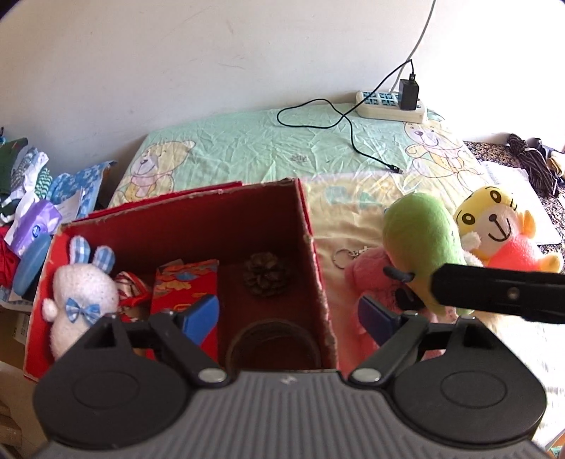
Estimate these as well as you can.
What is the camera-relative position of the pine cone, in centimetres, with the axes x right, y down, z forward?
[-2.6, 4.2, 27.7]
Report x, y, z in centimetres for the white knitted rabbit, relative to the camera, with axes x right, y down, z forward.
[-20.2, 5.7, 19.1]
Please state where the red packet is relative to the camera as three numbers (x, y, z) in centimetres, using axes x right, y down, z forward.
[-11.7, 5.6, 26.5]
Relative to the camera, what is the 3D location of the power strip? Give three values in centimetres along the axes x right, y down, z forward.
[22.3, -29.3, 50.9]
